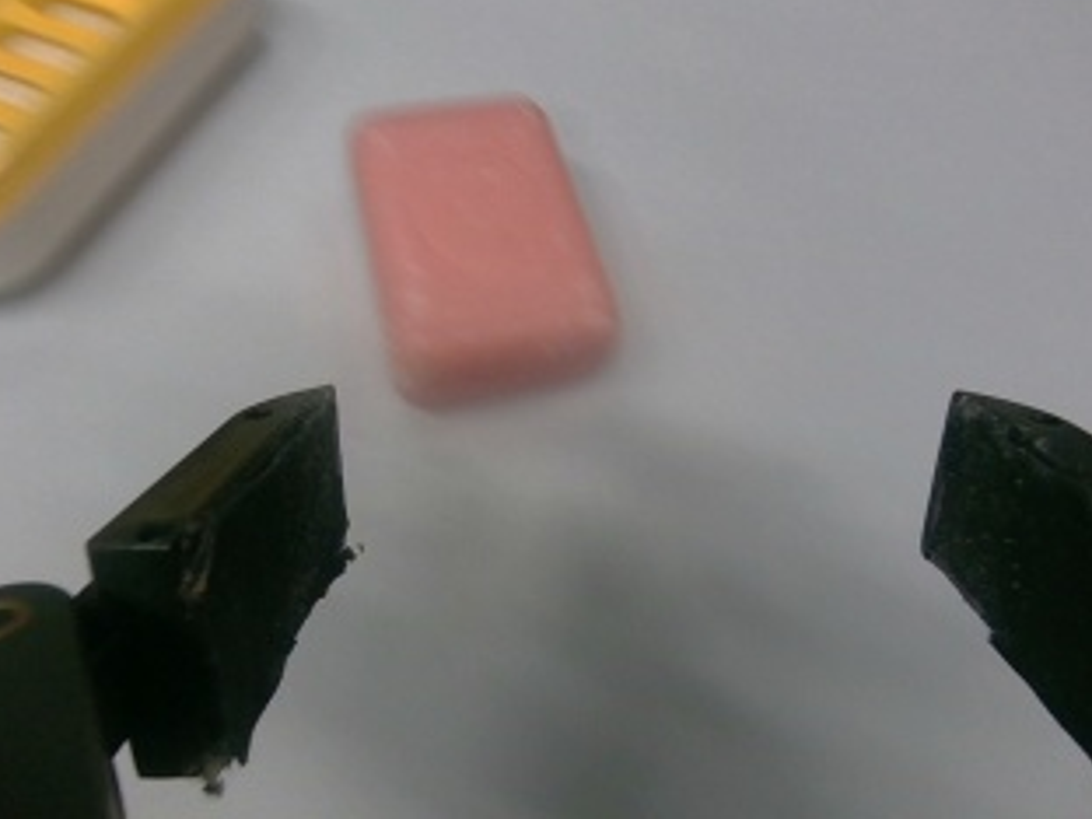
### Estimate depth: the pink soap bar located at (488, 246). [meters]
Somewhere near 0.172 meters.

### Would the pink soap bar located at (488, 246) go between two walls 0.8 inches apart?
No.

